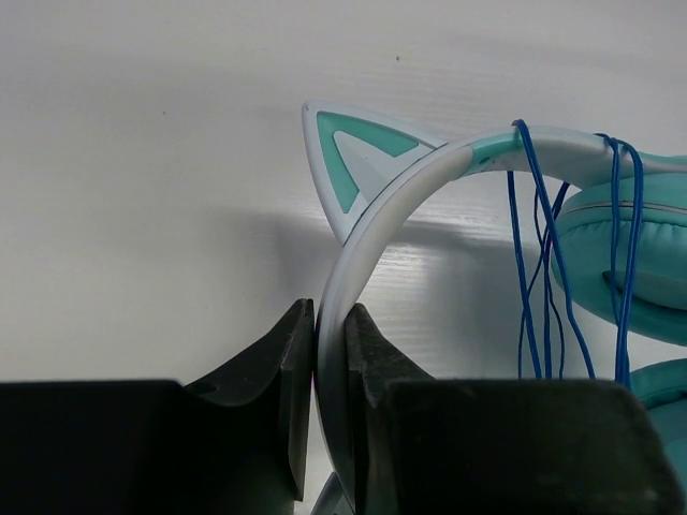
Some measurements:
Not the pixel distance, the real one: how far is pixel (268,115) from pixel (214,204)? Give it in centimetres. Answer in JSON. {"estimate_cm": 5.6}
Tell me the distance between the camera and pixel (145,136). Give it in centimetres. Answer in JSON. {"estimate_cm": 20.6}
If I'm looking through this camera, how far away is pixel (37,144)? Give it in centimetres. Answer in JSON. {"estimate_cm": 19.6}
